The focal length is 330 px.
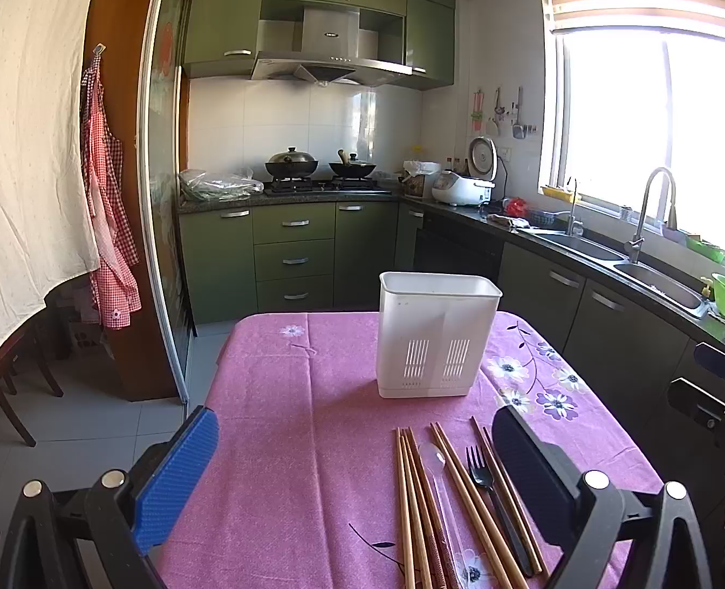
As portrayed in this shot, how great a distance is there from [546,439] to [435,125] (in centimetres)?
238.3

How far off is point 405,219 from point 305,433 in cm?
168.7

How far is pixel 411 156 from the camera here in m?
2.44

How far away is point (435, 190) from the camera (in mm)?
1713

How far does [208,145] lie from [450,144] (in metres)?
1.64

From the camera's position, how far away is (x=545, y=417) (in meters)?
0.39

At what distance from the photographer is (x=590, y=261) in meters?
0.91

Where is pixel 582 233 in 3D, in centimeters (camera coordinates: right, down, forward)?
(105.8, -31.0, 133.2)

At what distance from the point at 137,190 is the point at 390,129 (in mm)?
1906

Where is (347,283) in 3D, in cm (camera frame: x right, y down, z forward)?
(-9.2, -6.6, 206.5)

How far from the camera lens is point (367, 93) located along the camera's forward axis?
6.980ft

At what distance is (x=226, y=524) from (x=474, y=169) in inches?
77.73

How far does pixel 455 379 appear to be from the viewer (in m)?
0.42

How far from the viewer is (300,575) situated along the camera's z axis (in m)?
0.20

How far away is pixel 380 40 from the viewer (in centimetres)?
193.8

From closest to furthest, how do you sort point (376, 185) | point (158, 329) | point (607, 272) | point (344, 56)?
point (607, 272) < point (158, 329) < point (344, 56) < point (376, 185)

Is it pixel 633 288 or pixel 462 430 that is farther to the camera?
pixel 633 288

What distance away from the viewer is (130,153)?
0.88 meters

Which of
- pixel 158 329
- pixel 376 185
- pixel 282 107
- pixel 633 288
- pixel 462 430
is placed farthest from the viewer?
pixel 376 185

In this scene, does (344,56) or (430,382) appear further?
(344,56)

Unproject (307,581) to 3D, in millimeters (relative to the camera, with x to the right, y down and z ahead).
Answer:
(-44, 238, 197)

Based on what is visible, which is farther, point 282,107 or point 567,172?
point 282,107

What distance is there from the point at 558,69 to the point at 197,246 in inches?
89.51
